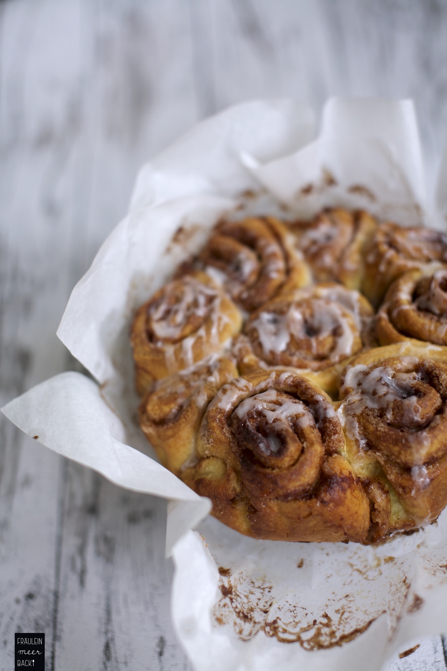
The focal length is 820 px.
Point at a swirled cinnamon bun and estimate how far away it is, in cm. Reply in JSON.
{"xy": [279, 462], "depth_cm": 37.7}
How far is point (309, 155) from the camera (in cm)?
50.6
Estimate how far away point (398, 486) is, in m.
0.39
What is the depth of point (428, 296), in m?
0.44
